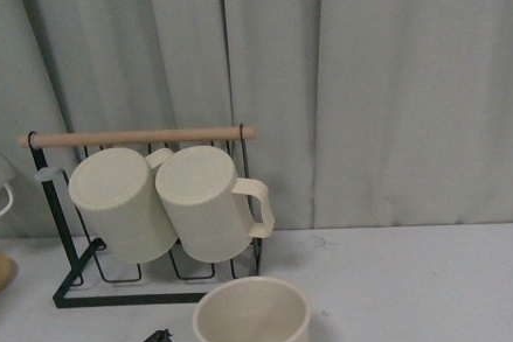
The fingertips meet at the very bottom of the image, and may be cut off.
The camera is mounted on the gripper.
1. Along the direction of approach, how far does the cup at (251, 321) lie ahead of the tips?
25.7 cm
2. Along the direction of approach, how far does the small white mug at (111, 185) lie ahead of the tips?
30.5 cm
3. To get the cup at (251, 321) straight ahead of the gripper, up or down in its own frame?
down
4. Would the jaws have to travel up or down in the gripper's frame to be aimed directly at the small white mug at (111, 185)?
down
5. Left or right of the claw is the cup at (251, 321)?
left
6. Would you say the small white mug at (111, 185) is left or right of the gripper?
left
